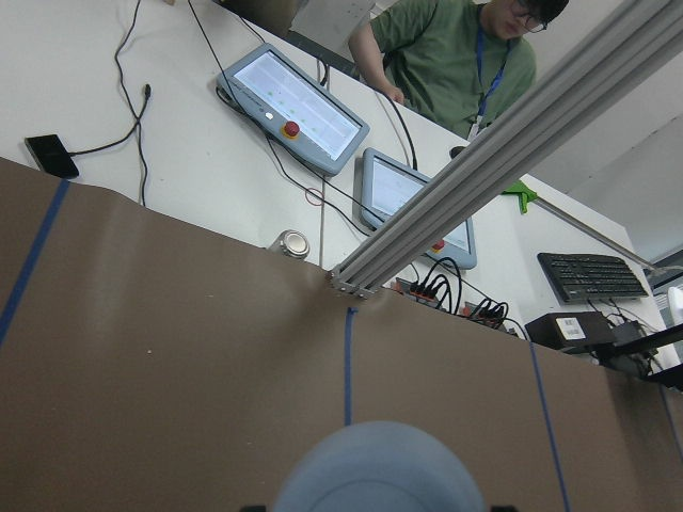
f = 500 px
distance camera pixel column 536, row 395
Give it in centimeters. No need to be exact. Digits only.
86
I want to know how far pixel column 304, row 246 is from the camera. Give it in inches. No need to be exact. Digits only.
33
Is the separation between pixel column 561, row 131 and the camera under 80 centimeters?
Yes
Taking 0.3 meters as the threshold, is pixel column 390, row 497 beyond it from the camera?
No
